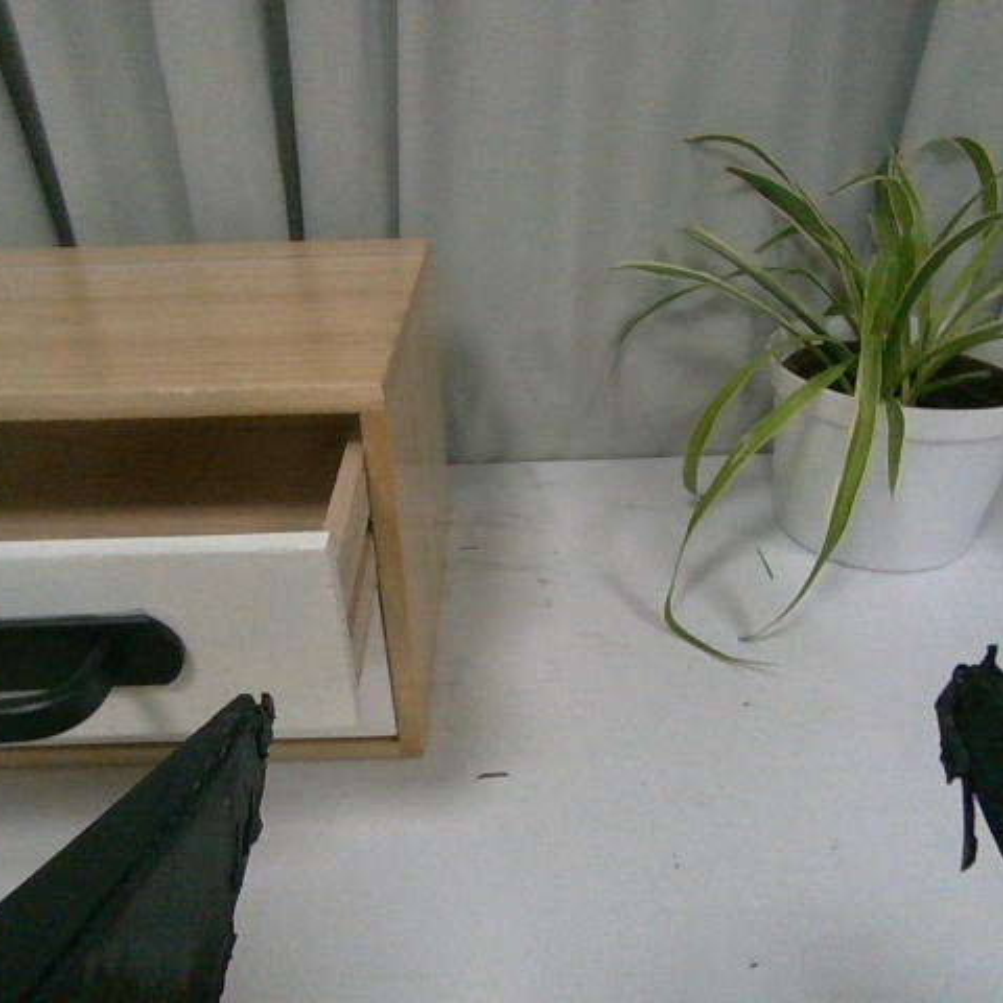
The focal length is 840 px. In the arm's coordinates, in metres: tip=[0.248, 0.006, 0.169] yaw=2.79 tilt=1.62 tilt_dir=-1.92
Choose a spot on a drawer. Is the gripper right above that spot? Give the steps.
Drawer: at (109, 630)
Spot straight below the gripper: below the picture
Offset right in the picture ≈ -0.137 m
Offset up in the picture ≈ 0.139 m
Picture right, in the arm's axes = (cos(yaw), sin(yaw)) = (cos(2.79), sin(2.79)) = (-0.939, 0.344)
Picture up, in the arm's axes = (-sin(yaw), cos(yaw)) = (-0.344, -0.939)
Move = offset right × picture right + offset up × picture up = -0.137 × (-0.939, 0.344) + 0.139 × (-0.344, -0.939) = (0.081, -0.178) m
New position = tip + move = (0.248, 0.006) + (0.081, -0.178) = (0.329, -0.172) m
Length of the move = √(0.081² + (-0.178)²) = 0.196 m
Lined up (within 0.02 m)? 0.196 ≥ 0.02, so no
